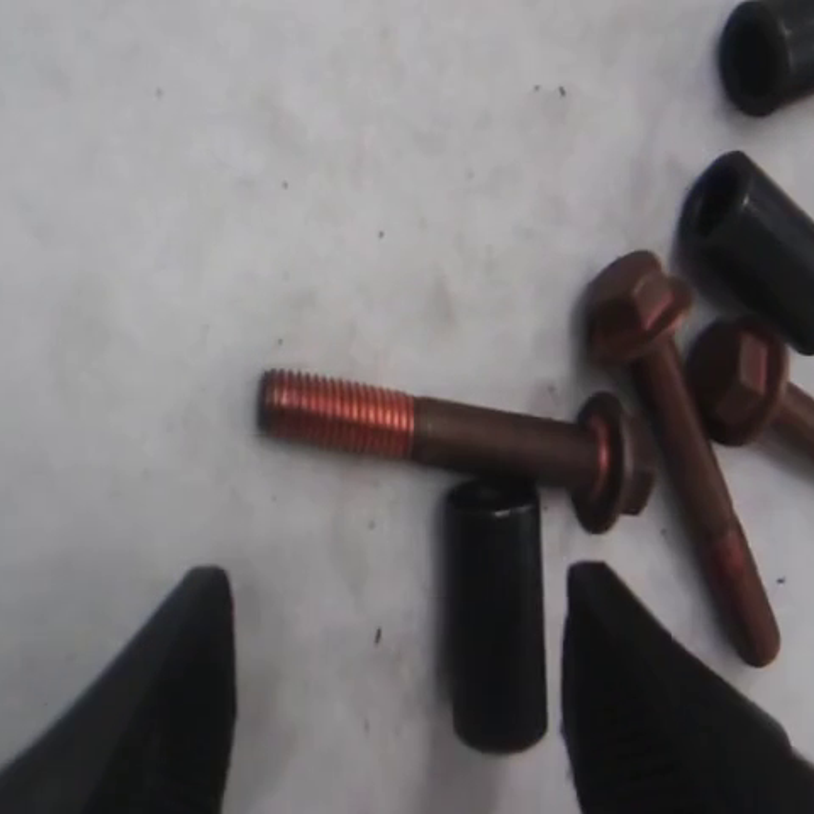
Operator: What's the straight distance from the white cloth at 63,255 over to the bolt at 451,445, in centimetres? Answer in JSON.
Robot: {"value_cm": 6.2}
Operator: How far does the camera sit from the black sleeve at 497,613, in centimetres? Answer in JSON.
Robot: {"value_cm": 12.8}
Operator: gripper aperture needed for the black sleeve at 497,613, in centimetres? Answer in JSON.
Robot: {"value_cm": 1.7}
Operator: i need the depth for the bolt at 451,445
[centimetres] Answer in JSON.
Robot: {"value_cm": 12.9}
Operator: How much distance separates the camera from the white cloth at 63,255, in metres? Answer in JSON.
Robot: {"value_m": 0.114}
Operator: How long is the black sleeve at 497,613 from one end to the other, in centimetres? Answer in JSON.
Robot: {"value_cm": 4.2}
